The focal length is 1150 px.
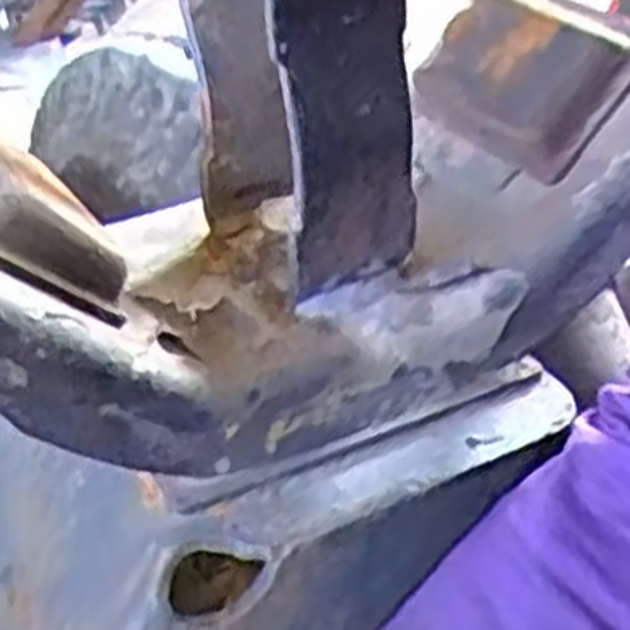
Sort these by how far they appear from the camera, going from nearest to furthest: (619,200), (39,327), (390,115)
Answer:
1. (39,327)
2. (390,115)
3. (619,200)

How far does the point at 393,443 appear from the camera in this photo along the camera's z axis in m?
0.307

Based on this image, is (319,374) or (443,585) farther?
(443,585)

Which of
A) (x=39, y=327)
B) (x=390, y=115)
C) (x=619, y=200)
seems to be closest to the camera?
(x=39, y=327)

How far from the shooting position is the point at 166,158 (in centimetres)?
75.0

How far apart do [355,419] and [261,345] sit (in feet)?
0.105

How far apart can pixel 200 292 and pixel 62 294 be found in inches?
2.39

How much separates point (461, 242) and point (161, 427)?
108mm

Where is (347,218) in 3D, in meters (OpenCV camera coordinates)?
(0.008, -0.024, 0.281)

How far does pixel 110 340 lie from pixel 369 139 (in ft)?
0.262

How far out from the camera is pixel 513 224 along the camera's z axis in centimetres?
31.5

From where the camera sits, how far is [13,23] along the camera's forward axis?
1174mm

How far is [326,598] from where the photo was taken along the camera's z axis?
0.304 meters

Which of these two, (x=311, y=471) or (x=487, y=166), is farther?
(x=487, y=166)

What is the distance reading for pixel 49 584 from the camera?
11.97 inches

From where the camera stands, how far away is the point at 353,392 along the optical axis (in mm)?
285

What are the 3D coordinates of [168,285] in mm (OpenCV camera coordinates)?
(-38, -8, 299)

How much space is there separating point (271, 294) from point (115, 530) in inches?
2.86

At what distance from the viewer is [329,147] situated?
27.0 cm

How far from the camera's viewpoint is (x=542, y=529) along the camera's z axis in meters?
0.298

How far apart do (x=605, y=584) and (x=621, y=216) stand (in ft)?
0.321

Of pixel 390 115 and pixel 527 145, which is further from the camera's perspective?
pixel 527 145

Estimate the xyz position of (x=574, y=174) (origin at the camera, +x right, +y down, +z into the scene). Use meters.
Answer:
(0.070, -0.038, 0.311)
